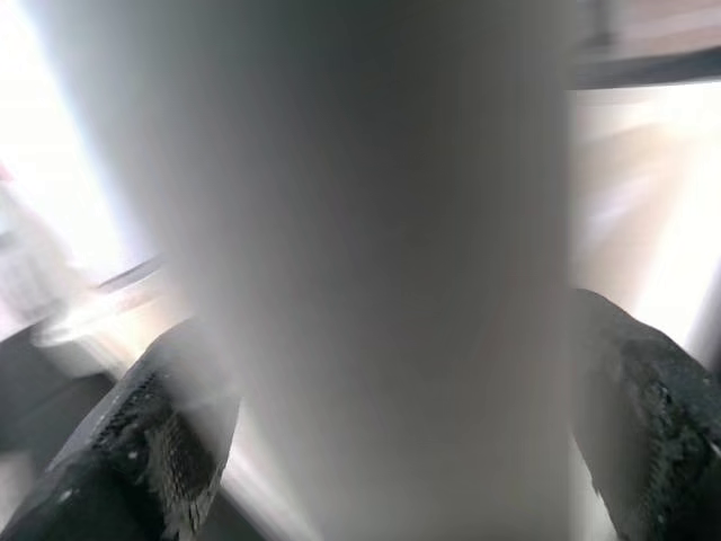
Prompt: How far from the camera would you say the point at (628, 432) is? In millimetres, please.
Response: 68 millimetres.

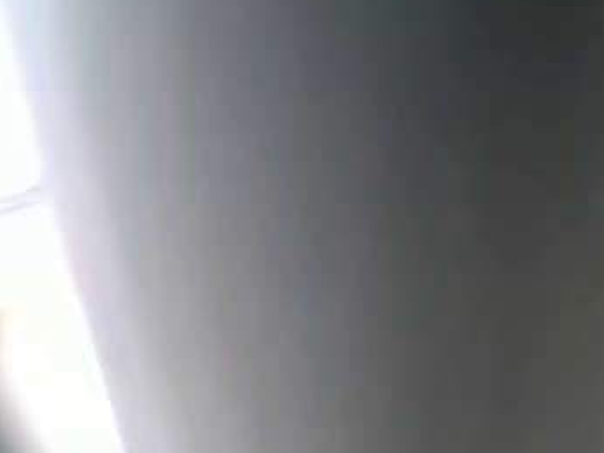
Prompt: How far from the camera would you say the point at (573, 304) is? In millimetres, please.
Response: 44 millimetres.

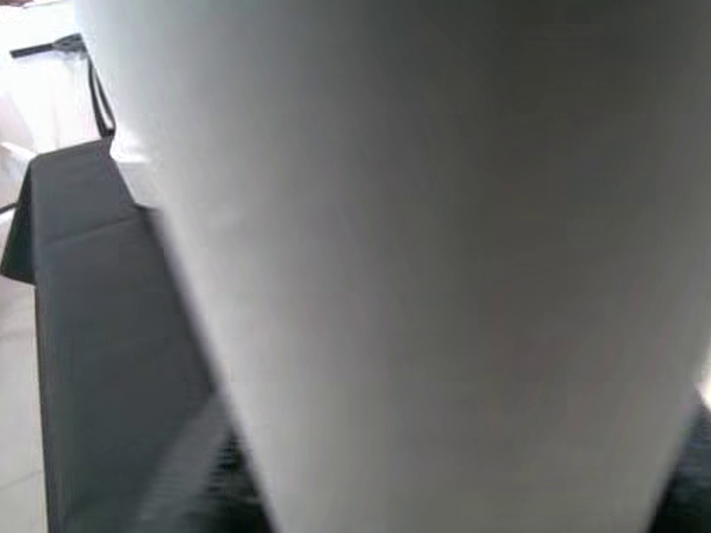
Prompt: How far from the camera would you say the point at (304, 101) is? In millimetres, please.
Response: 41 millimetres.

